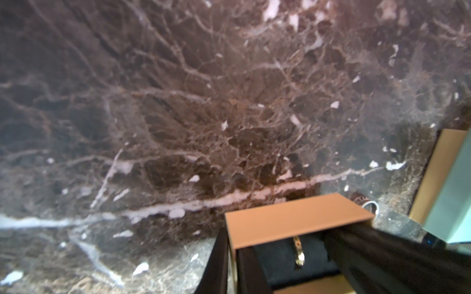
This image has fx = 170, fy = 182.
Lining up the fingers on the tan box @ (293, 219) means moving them 33 mm right and 15 mm up.
